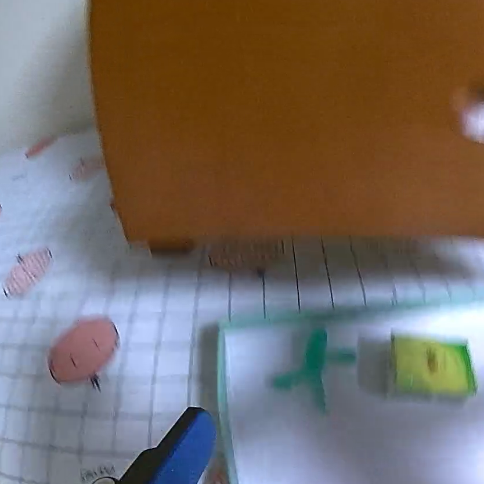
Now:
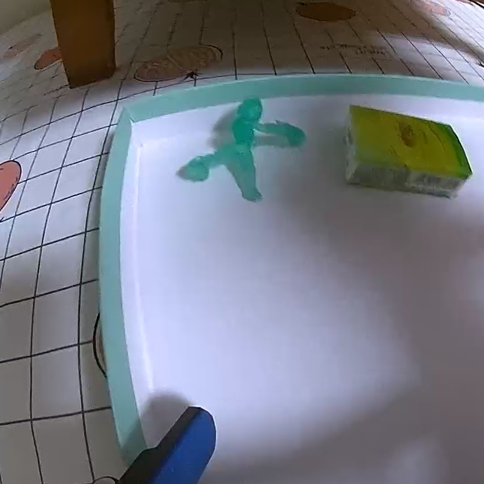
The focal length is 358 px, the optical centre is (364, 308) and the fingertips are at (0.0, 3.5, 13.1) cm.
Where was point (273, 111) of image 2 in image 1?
[334, 337]
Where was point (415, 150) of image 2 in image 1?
[436, 375]
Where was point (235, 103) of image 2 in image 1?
[305, 327]
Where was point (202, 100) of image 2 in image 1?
[279, 324]
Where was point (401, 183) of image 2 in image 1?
[426, 398]
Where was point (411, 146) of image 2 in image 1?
[434, 372]
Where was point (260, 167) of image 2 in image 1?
[327, 387]
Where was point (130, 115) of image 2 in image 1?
[224, 329]
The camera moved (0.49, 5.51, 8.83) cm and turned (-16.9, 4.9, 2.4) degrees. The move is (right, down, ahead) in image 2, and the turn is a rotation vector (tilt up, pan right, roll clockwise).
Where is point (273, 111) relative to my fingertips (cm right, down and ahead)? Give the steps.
Same point in image 1: (334, 337)
Lens distortion: too large to triangulate
Depth ≈ 18.5 cm
Right of the camera ≈ -5.4 cm
Down from the camera ≈ -11.7 cm
From the fingertips = (right, down, depth) - fingertips = (-5.4, -11.7, 18.5) - (0.0, 3.5, 13.1) = (-5.4, -15.2, 5.4) cm
Between the fingers? no
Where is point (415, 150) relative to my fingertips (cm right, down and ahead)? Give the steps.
Same point in image 1: (436, 375)
Lens distortion: too large to triangulate
Depth ≈ 17.2 cm
Right of the camera ≈ 2.6 cm
Down from the camera ≈ -8.2 cm
From the fingertips = (right, down, depth) - fingertips = (2.6, -8.2, 17.2) - (0.0, 3.5, 13.1) = (2.6, -11.7, 4.1) cm
Between the fingers? no
